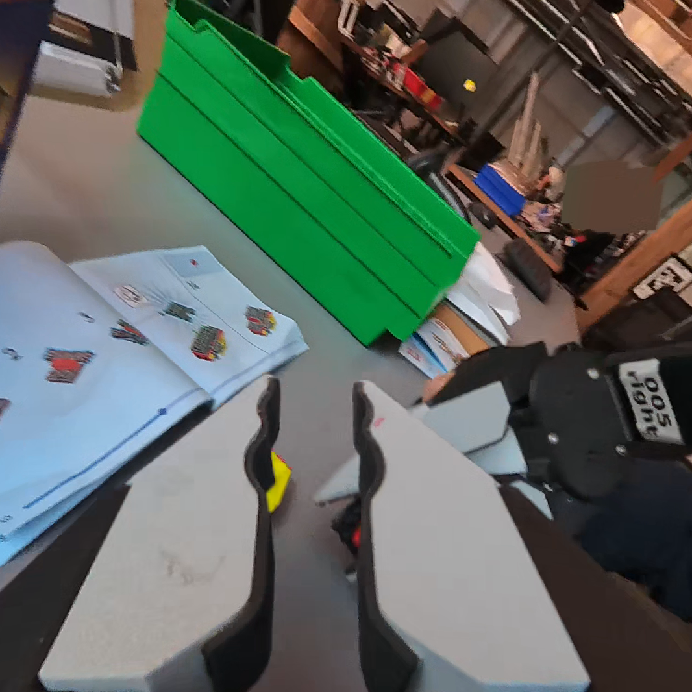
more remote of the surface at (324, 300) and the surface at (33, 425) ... surface at (324, 300)
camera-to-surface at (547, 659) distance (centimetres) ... 6
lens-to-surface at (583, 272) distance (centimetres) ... 388
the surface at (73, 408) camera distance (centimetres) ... 18
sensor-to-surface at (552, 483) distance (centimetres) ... 25
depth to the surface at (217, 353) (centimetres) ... 29
